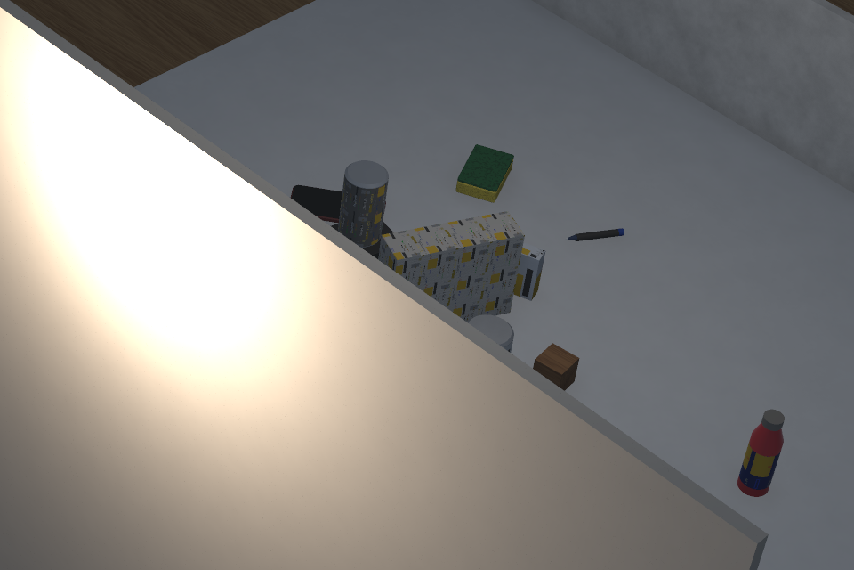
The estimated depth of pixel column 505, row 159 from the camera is 3.58 m.
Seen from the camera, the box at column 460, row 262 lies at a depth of 3.21 m.
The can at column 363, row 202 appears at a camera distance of 3.20 m.
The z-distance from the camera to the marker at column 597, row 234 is 3.49 m.
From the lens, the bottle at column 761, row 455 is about 3.04 m away.
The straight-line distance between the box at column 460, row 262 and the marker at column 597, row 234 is 0.36 m.
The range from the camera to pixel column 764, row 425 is 3.02 m.
